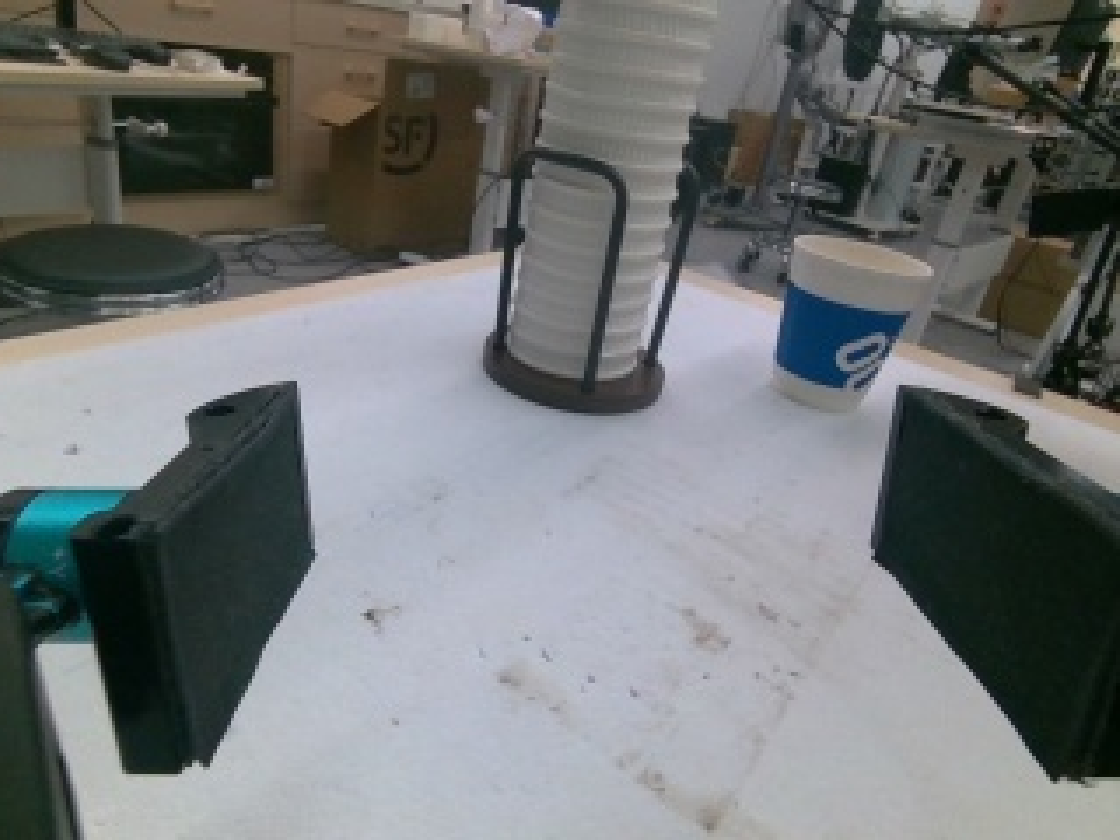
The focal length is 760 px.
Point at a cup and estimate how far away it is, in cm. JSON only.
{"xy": [855, 288], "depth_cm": 42.4}
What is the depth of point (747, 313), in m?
0.629
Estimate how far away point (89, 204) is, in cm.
187.8
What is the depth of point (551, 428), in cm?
39.3
